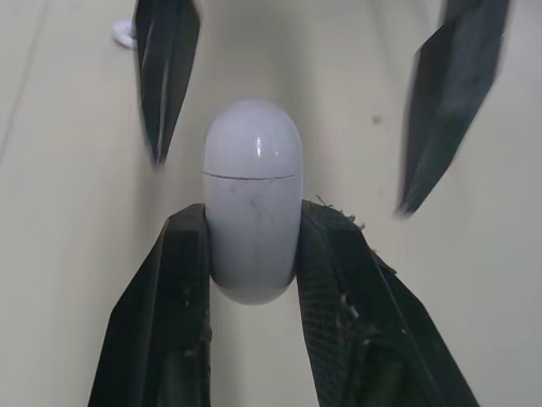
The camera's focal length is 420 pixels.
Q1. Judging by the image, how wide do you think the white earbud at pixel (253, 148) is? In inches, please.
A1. 0.7 inches

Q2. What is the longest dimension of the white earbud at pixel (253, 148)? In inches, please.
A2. 1.6 inches

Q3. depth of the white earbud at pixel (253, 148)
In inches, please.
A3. 3.1 inches

